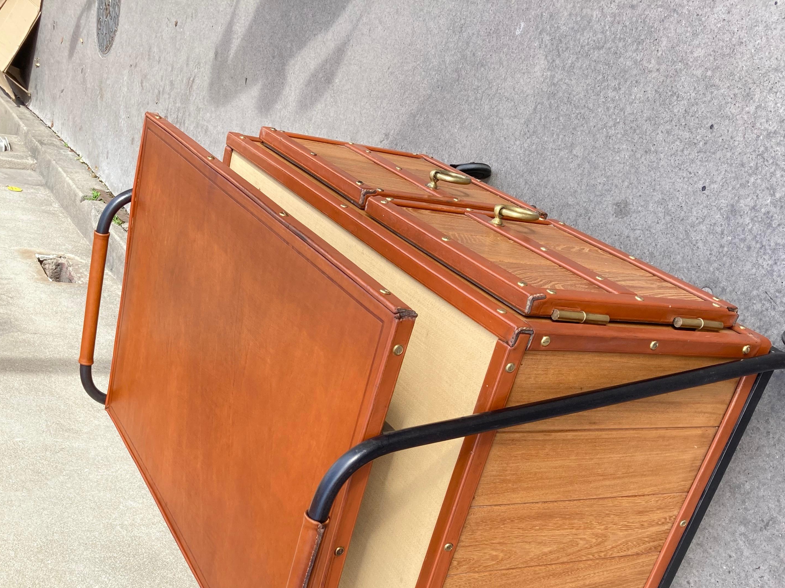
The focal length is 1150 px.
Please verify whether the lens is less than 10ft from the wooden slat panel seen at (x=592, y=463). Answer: yes
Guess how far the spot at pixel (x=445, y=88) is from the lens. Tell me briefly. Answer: The spot at pixel (x=445, y=88) sits 6.8ft from the camera.
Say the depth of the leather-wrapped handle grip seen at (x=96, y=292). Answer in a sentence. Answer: The camera sees the leather-wrapped handle grip seen at (x=96, y=292) at a depth of 5.8ft.
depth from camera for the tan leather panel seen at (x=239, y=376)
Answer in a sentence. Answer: From the lens, the tan leather panel seen at (x=239, y=376) is about 4.5ft away.
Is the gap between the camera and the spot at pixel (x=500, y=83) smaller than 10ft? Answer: yes
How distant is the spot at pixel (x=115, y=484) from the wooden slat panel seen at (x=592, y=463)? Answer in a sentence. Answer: distance from the wooden slat panel seen at (x=592, y=463) to the spot at pixel (x=115, y=484) is roughly 3.6ft
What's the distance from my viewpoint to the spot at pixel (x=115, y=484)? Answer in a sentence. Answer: The camera sees the spot at pixel (x=115, y=484) at a depth of 7.0ft.
